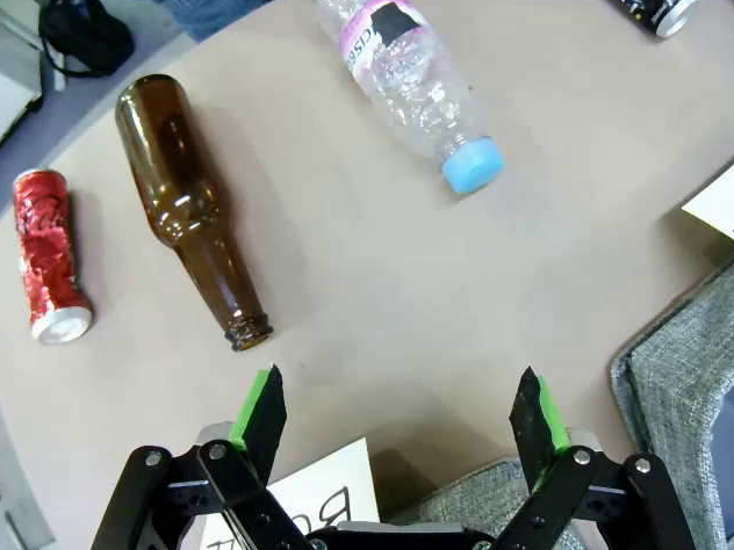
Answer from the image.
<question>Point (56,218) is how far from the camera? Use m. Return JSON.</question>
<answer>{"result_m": 0.260}</answer>
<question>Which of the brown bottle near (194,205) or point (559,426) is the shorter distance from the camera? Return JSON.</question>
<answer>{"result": "point (559,426)"}</answer>
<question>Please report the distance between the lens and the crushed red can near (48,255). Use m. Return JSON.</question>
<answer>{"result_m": 0.249}</answer>
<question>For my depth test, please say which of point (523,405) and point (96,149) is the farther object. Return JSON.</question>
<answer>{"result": "point (96,149)"}</answer>
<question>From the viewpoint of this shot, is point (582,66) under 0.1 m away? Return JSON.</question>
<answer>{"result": false}</answer>
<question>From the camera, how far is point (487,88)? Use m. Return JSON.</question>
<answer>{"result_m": 0.248}</answer>
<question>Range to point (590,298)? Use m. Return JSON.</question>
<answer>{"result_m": 0.226}</answer>
